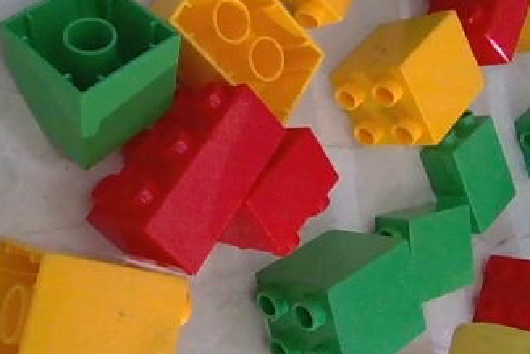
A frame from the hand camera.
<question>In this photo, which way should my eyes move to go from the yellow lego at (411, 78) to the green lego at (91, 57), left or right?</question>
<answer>Left.</answer>
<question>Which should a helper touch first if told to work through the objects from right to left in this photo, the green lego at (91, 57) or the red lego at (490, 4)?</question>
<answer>The red lego.</answer>
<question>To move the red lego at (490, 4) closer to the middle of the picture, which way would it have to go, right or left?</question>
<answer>Left.</answer>
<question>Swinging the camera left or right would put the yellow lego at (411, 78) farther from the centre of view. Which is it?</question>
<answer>Left.</answer>
